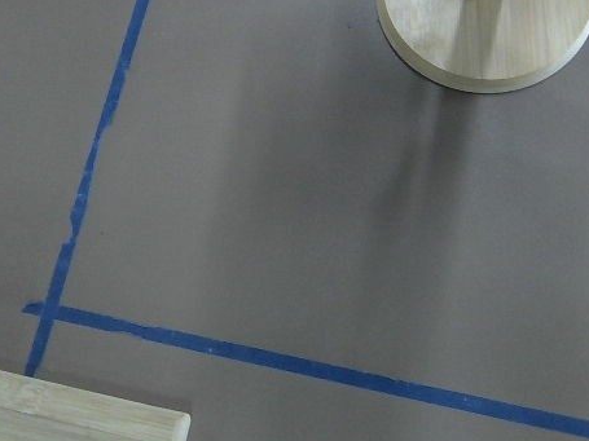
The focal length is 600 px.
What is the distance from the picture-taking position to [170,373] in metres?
0.390

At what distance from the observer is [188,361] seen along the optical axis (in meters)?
0.389

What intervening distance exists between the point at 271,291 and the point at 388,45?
7.40 inches

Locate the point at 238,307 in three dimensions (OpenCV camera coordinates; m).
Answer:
(-0.036, 0.056, 0.392)

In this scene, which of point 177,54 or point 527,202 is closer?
point 527,202

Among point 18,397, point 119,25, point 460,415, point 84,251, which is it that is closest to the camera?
point 460,415

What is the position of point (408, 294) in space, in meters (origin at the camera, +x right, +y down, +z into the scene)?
(0.072, 0.047, 0.379)

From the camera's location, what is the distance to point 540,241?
1.226ft

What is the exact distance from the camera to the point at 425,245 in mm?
383

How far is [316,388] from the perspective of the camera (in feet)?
1.232

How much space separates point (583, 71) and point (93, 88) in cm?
34.0

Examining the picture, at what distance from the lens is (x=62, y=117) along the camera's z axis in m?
0.434

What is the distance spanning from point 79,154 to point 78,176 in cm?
1.6

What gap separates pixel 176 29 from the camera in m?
0.435

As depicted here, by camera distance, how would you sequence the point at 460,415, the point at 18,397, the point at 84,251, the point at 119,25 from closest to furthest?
the point at 460,415 < the point at 18,397 < the point at 84,251 < the point at 119,25

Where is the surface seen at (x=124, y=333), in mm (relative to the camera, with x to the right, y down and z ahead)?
(-110, 73, 398)

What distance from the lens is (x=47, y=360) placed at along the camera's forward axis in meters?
0.402

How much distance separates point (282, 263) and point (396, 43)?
16.9 centimetres

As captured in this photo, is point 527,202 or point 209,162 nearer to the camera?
point 527,202

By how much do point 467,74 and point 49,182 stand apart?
296mm

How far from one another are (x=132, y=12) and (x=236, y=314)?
23.5cm

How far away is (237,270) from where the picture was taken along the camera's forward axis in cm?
39.6
